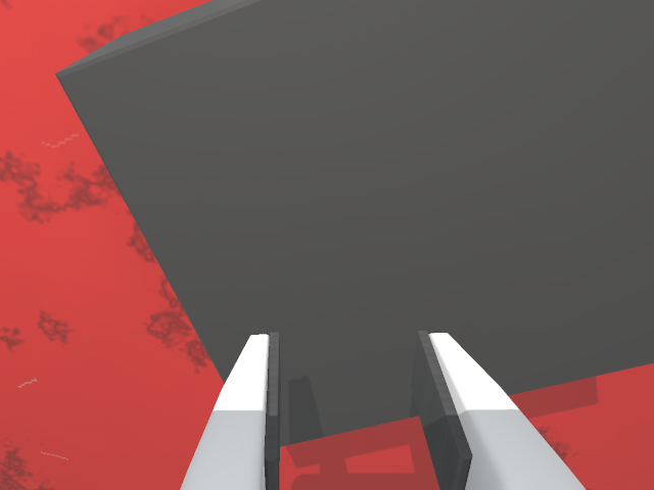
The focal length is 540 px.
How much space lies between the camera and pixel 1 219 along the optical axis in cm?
15.2

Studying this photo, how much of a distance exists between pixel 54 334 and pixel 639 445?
21.8 cm

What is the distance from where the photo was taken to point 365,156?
103mm

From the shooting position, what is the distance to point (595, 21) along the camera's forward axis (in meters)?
0.093

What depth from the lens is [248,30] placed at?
3.55 inches

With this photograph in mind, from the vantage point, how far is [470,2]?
9.0 centimetres

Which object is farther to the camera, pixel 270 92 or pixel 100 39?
pixel 100 39

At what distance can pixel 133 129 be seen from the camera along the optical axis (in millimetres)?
97

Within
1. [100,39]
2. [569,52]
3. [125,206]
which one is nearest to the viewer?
[569,52]

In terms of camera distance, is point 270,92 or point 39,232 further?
point 39,232

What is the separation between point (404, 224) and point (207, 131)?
0.043 meters

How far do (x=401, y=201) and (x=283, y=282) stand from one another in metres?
0.030

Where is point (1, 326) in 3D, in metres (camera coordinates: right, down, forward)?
(-0.109, 0.027, 0.171)

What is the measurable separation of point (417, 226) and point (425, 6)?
4.1cm

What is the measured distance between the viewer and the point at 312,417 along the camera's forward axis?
0.137m

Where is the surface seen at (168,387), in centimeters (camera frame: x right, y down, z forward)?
(-5.7, 5.1, 18.8)

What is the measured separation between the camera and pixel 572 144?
0.104m
